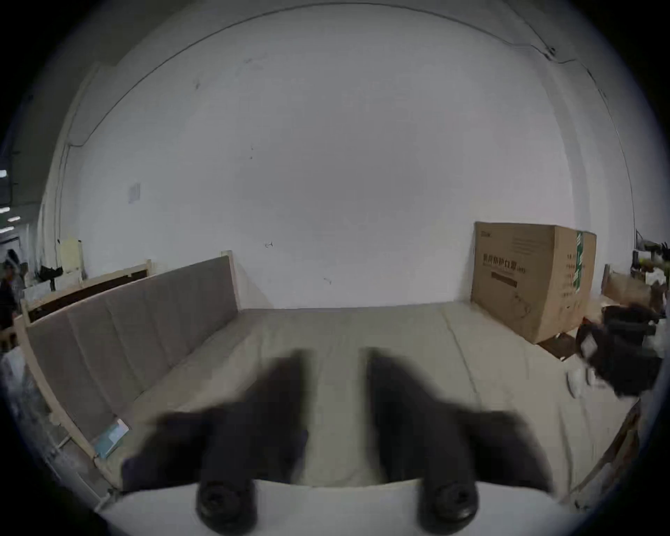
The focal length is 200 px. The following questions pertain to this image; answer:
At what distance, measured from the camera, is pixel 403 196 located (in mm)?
1010

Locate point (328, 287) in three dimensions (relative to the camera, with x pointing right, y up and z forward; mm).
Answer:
(-38, -106, 1132)

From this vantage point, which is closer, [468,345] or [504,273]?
[468,345]

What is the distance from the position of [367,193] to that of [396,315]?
0.667 metres

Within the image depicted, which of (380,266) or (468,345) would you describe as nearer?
(468,345)

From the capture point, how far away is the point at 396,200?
3.337ft

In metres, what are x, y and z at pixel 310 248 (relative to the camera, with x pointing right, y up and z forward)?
(-0.136, 0.114, 1.093)

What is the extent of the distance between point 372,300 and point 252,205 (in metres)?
0.900

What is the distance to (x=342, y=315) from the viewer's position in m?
1.031

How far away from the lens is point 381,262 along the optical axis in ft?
3.570

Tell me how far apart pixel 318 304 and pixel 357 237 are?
44.4 cm

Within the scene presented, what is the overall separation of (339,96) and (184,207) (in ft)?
4.069

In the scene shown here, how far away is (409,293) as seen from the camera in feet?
3.651

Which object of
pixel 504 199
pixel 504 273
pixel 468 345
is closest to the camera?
pixel 468 345

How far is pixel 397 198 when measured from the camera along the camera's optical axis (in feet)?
3.325

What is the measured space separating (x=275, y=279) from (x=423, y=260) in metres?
0.870

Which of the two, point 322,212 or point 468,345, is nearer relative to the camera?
point 468,345

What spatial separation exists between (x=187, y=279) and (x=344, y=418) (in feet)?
2.667

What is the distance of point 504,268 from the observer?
76.5 cm

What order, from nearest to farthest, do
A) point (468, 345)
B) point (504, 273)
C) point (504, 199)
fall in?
point (468, 345) → point (504, 273) → point (504, 199)

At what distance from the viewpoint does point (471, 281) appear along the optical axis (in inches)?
42.50

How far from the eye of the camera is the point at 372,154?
971 mm

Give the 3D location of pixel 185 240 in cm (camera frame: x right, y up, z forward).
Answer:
(-103.9, 19.4, 111.7)
